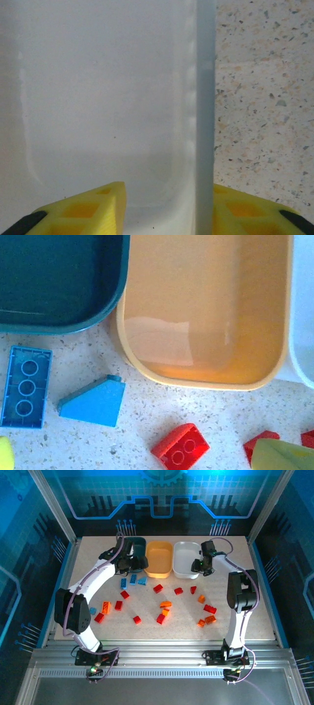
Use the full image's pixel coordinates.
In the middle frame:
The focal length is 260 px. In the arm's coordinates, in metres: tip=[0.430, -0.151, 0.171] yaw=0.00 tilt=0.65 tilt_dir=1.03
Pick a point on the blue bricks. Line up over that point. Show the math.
Blue bricks: pixel (26, 387)
Spot straight below the gripper: (76, 409)
Error right in the image ≈ -0.038 m
Error up in the image ≈ 0.017 m
Image right, in the arm's axes = (cos(yaw), sin(yaw)) = (cos(0.00), sin(0.00)) = (1.000, 0.000)
Image up, in the arm's axes = (-sin(yaw), cos(yaw)) = (0.000, 1.000)
Move = error right × image right + error up × image up = -0.038 × (1.000, 0.000) + 0.017 × (0.000, 1.000) = (-0.038, 0.017) m
Target = tip + move = (0.430, -0.151) + (-0.038, 0.017) = (0.392, -0.134) m
Length of the move = √((-0.038)² + 0.017²) = 0.042 m
Lined up already (within 0.02 m)? 0.042 ≥ 0.02, so no
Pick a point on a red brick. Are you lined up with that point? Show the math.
Red brick: pixel (180, 450)
Spot straight below the gripper: (76, 409)
Error right in the image ≈ 0.100 m
Error up in the image ≈ -0.045 m
Image right, in the arm's axes = (cos(yaw), sin(yaw)) = (cos(0.00), sin(0.00)) = (1.000, 0.000)
Image up, in the arm's axes = (-sin(yaw), cos(yaw)) = (0.000, 1.000)
Move = error right × image right + error up × image up = 0.100 × (1.000, 0.000) + (-0.045) × (0.000, 1.000) = (0.100, -0.045) m
Target = tip + move = (0.430, -0.151) + (0.100, -0.045) = (0.530, -0.196) m
Length of the move = √(0.100² + (-0.045)²) = 0.110 m
Lined up (within 0.02 m)? 0.110 ≥ 0.02, so no
